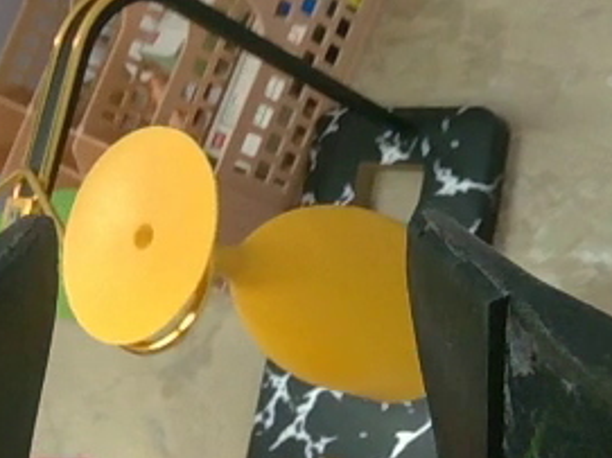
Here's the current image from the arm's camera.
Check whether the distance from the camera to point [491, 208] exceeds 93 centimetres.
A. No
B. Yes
A
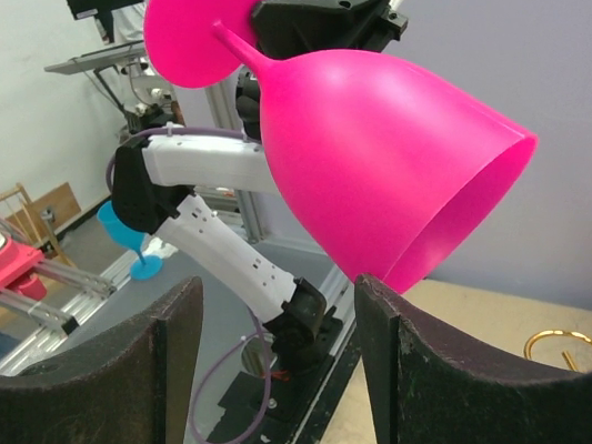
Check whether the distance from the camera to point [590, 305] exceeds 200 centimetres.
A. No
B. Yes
A
